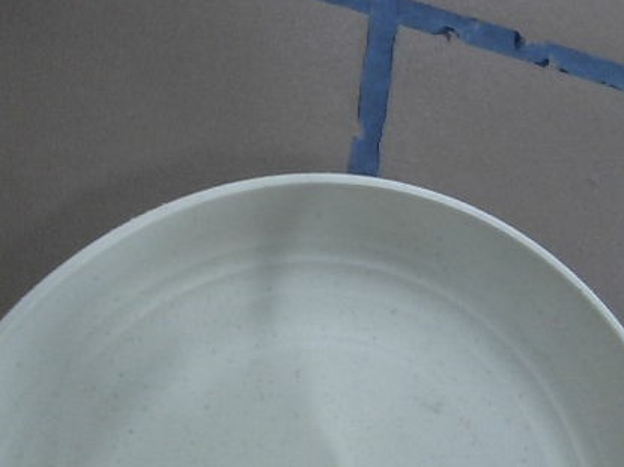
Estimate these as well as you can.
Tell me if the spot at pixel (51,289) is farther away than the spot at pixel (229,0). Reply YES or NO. NO
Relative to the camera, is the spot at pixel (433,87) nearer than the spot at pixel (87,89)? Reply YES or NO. NO
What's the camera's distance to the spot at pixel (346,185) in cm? ~18.2 centimeters
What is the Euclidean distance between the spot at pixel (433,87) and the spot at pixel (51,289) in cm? ~13.5 centimeters
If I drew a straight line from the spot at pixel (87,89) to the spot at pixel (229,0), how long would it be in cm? ~5.2 centimeters
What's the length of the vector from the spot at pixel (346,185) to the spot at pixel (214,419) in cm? ~7.0 centimeters
